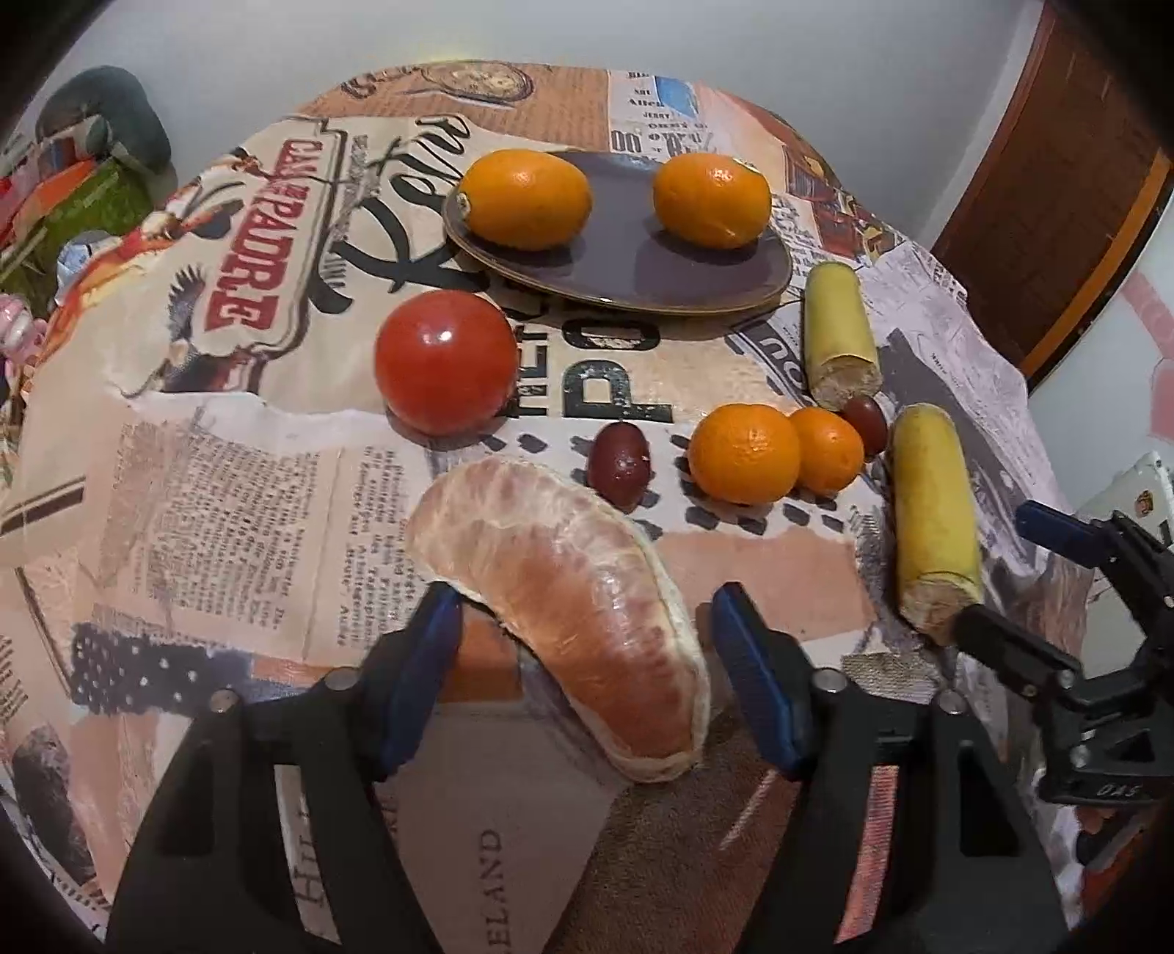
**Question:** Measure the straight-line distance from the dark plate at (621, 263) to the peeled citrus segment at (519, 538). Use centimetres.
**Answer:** approximately 16.1 centimetres

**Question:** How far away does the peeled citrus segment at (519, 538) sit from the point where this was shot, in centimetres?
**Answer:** approximately 11.4 centimetres

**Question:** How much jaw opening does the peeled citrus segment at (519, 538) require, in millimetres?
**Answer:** approximately 41 millimetres

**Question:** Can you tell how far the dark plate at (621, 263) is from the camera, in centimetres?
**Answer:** approximately 21.2 centimetres

